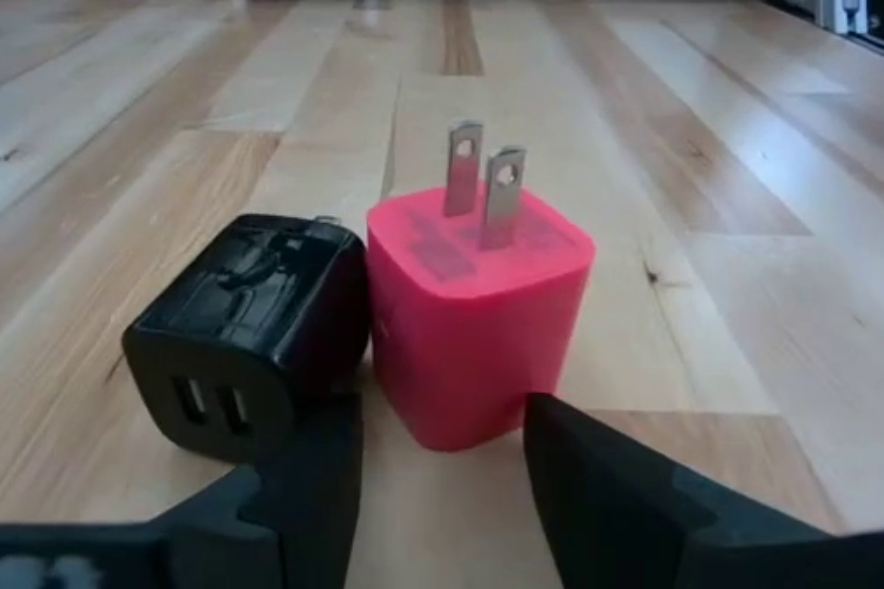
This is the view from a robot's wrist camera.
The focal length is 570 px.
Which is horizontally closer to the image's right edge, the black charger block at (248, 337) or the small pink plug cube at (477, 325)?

the small pink plug cube

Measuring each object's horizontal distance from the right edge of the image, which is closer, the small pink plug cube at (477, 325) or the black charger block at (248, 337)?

the small pink plug cube

